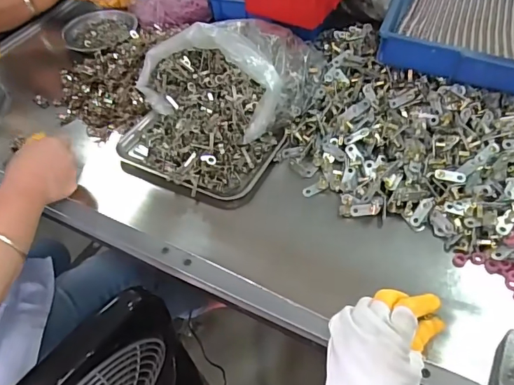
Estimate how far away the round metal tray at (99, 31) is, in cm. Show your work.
Opposite edges: (64, 41), (136, 17)
True span ≈ 13.5 cm
Span in the image = √((136 - 64)² + (41 - 17)²) = 76 px
Focal length ≈ 460 px
Depth = focal length × true span / span in the image = 460 × 13.5 / 76 = 81.7 cm
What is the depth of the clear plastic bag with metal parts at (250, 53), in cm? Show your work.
Opposite edges: (147, 51), (305, 105)
True span ≈ 23.3 cm
Span in the image = √((305 - 147)² + (105 - 51)²) = 167 px
Depth = focal length × true span / span in the image = 460 × 23.3 / 167 = 64.2 cm
